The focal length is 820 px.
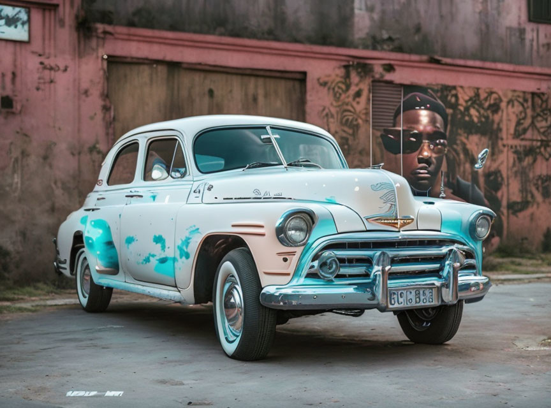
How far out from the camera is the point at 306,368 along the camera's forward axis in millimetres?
5344

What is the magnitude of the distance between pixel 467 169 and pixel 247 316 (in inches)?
390

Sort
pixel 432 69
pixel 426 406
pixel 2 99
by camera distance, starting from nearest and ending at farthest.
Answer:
pixel 426 406 < pixel 2 99 < pixel 432 69

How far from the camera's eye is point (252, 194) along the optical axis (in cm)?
571

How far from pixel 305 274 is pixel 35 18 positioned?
286 inches

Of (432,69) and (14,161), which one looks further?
(432,69)

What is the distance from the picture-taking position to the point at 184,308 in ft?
29.9

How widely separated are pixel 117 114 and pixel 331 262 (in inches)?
274

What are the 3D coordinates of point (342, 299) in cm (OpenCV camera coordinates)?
(42, 60, 514)

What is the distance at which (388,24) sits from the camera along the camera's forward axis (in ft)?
44.9

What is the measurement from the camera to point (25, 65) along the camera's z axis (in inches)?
426

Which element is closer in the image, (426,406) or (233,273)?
(426,406)

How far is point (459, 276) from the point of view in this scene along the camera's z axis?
5.77 meters

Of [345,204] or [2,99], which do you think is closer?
[345,204]

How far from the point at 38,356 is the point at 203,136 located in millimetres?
2126

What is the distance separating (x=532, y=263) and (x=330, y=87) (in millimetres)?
4651

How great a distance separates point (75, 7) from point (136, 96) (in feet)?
4.74

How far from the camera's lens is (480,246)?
5.99m

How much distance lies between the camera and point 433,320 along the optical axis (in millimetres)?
6309

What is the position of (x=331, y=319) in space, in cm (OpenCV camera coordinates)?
(55, 112, 795)

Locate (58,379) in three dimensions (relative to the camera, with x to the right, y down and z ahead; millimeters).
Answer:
(-1349, 1092, 5074)

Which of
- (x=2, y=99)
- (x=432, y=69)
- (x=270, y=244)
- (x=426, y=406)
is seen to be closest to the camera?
(x=426, y=406)

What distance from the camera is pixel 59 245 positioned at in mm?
8758
